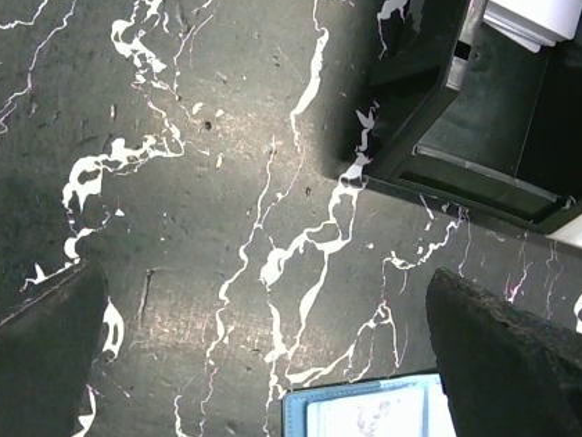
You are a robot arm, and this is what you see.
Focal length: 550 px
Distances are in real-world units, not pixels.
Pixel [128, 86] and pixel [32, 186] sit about 2.6 inches from each other.
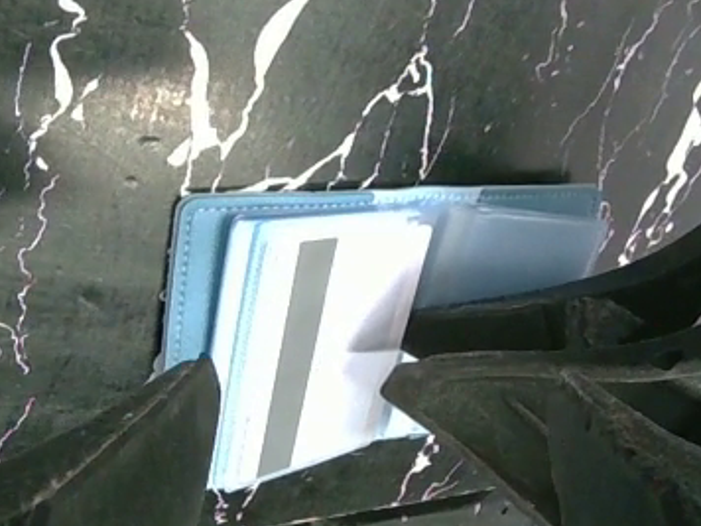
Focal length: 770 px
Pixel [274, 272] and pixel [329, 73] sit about 2.2 inches from each other.
